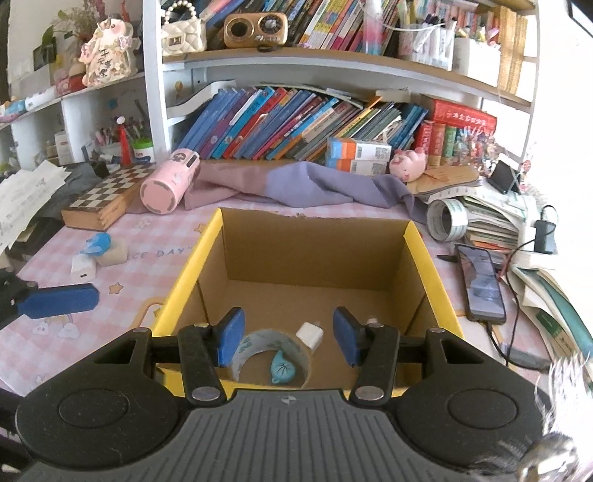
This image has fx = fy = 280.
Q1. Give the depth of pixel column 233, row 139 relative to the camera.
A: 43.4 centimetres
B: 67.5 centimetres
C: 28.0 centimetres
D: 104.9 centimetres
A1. B

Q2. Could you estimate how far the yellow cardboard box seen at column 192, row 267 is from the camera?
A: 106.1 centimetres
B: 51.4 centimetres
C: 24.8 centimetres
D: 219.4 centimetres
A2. C

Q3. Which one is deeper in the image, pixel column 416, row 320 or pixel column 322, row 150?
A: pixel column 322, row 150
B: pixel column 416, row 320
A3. A

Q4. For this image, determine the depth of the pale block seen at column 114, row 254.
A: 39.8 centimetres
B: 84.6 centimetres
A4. A

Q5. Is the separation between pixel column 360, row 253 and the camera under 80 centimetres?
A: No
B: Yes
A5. B

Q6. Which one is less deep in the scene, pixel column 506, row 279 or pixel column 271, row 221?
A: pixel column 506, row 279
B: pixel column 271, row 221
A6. B

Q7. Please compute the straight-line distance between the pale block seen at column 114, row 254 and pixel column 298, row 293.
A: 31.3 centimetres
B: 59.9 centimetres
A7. A

